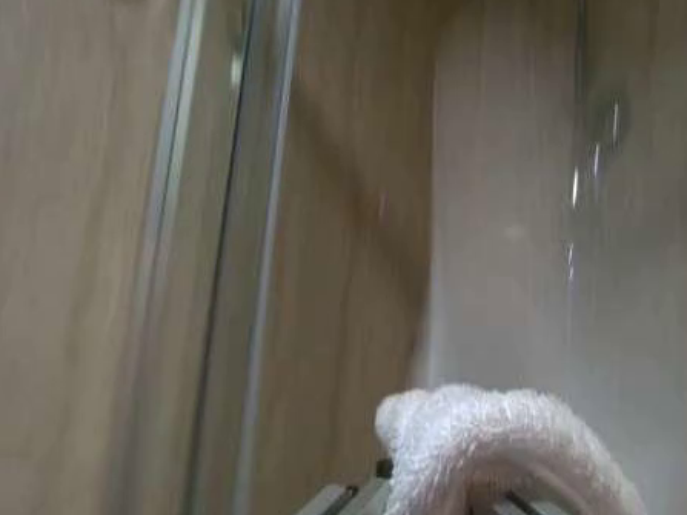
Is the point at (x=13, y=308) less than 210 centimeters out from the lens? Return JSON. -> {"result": true}
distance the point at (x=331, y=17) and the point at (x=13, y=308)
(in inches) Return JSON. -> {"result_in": 32.1}
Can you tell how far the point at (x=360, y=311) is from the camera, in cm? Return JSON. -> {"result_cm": 122.7}
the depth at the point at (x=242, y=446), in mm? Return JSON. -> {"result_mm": 557}
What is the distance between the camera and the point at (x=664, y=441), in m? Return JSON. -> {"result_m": 0.880}
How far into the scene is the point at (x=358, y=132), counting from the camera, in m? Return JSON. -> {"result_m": 1.277}
